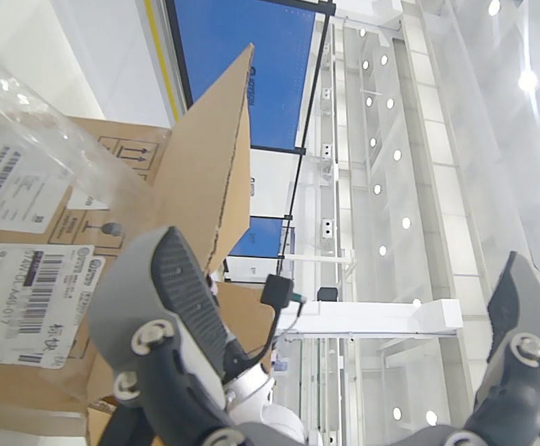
<question>What's the z-distance of the spot at pixel (272, 31) from the camera (m)? Use a full sentence.</question>
<answer>The spot at pixel (272, 31) has a depth from the camera of 2.381 m.</answer>
<question>Guess how far the spot at pixel (250, 391) is from the lens. [m] Use a full sentence.</question>
<answer>The spot at pixel (250, 391) appears at a camera distance of 0.353 m.</answer>
<question>From the camera, how far is the spot at pixel (419, 161) (m)? Use a full sentence.</question>
<answer>From where the picture was taken, the spot at pixel (419, 161) is about 6.464 m away.</answer>
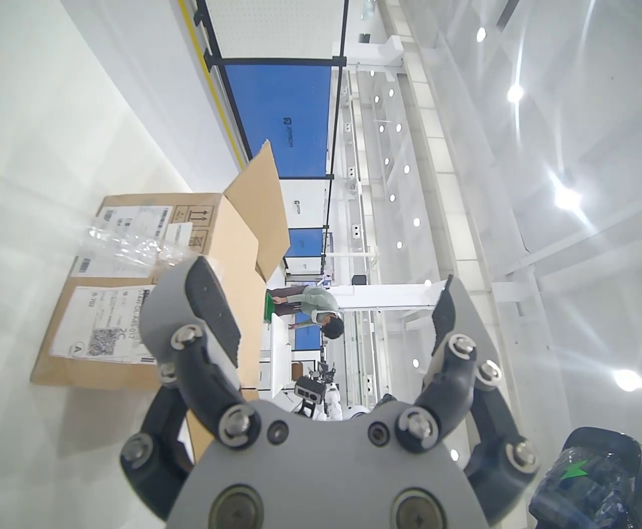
<question>What's the z-distance of the spot at pixel (546, 185) from the camera (m)? Use a full sentence.</question>
<answer>The spot at pixel (546, 185) has a depth from the camera of 3.836 m.</answer>
<question>Guess how far the spot at pixel (301, 140) is from the lens. [m] Use a full sentence.</question>
<answer>The spot at pixel (301, 140) appears at a camera distance of 2.716 m.</answer>
<question>From the camera, how far is the spot at pixel (529, 228) (m)? Use a full sentence.</question>
<answer>From where the picture was taken, the spot at pixel (529, 228) is about 4.237 m away.</answer>
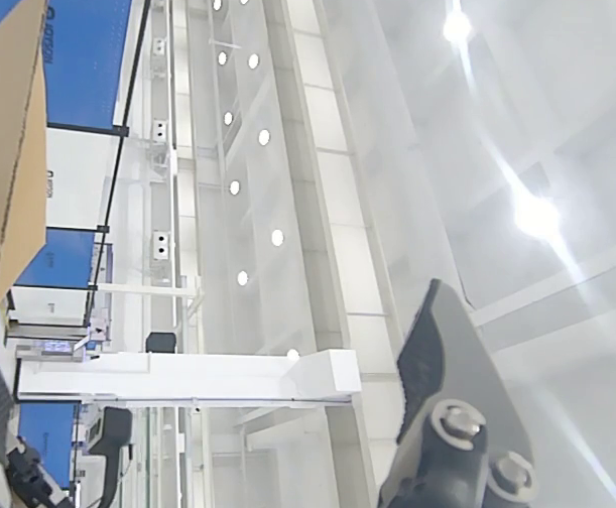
<question>What's the z-distance of the spot at pixel (487, 138) from the camera (m)? Use a full sentence.</question>
<answer>The spot at pixel (487, 138) has a depth from the camera of 5.296 m.</answer>
<question>Guess how far the spot at pixel (518, 361) is from the lens. [m] Use a full sentence.</question>
<answer>The spot at pixel (518, 361) appears at a camera distance of 4.915 m.</answer>
<question>From the camera, how far is the spot at pixel (351, 270) (m)? Use a full sentence.</question>
<answer>From where the picture was taken, the spot at pixel (351, 270) is about 6.185 m away.</answer>
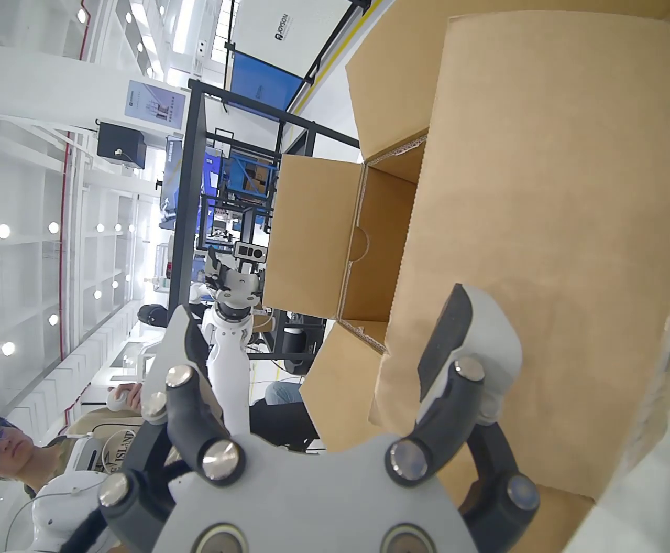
<question>What's the z-distance of the spot at pixel (151, 113) from the camera (m)? Use a full sentence.</question>
<answer>The spot at pixel (151, 113) has a depth from the camera of 2.771 m.</answer>
<question>Guess how far the spot at pixel (404, 65) is from the lens. [m] Use a full sentence.</question>
<answer>The spot at pixel (404, 65) appears at a camera distance of 0.238 m.</answer>
<question>From the camera, how far is the spot at pixel (61, 301) (m)? Use a full sentence.</question>
<answer>From where the picture was taken, the spot at pixel (61, 301) is about 4.010 m away.</answer>
